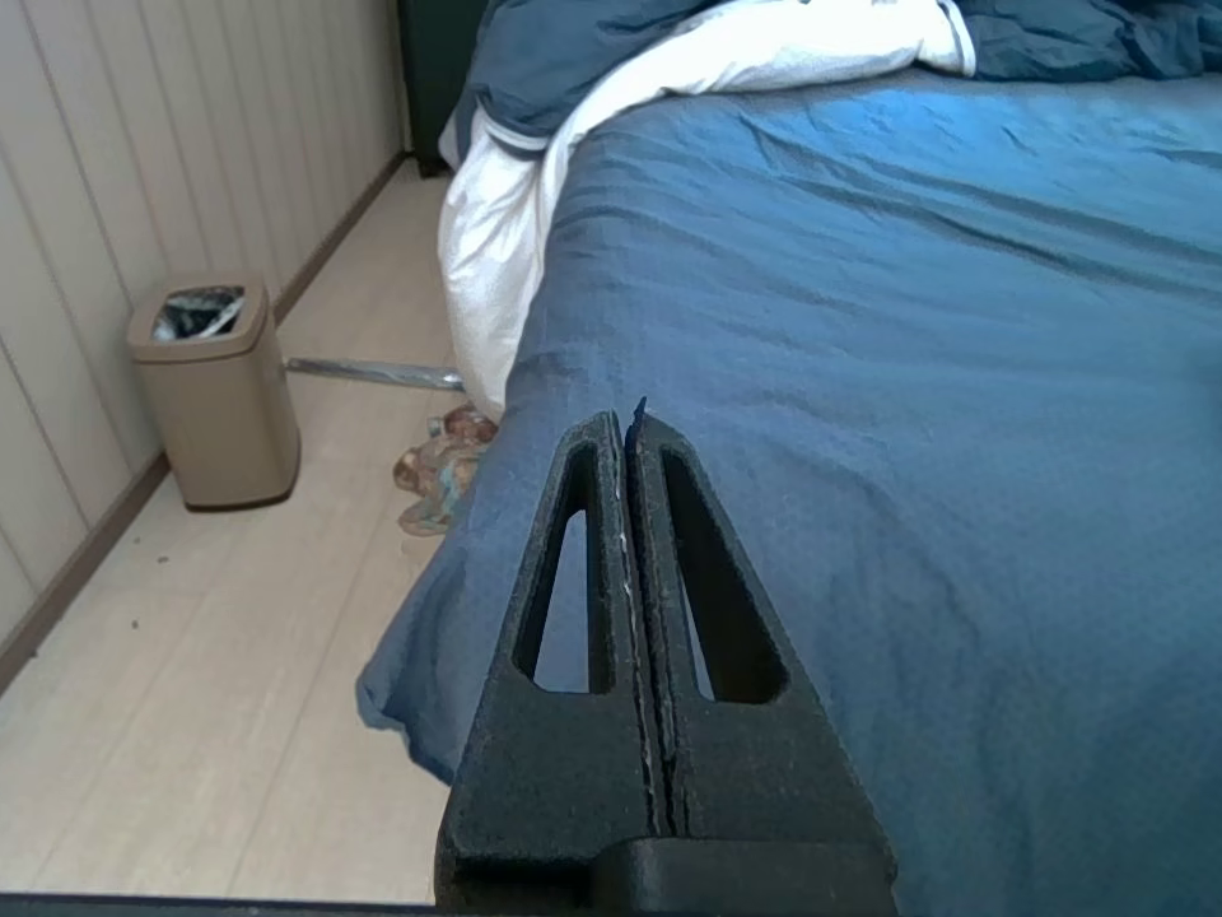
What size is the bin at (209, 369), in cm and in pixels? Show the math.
Actual size ≈ 29.8 cm
Endpoints: (187, 276), (243, 507)
Size in pixels = √((243 − 187)² + (507 − 276)²) = 238 px
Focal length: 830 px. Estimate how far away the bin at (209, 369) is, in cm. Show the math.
Depth = focal length × actual size / size in pixels = 830 × 29.8 / 238 = 103.9 cm
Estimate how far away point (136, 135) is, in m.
1.023
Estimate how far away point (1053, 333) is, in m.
0.483
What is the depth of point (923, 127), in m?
0.763
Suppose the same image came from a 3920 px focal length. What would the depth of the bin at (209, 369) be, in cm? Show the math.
Depth = focal length × actual size / size in pixels = 3920 × 29.8 / 238 = 490.8 cm
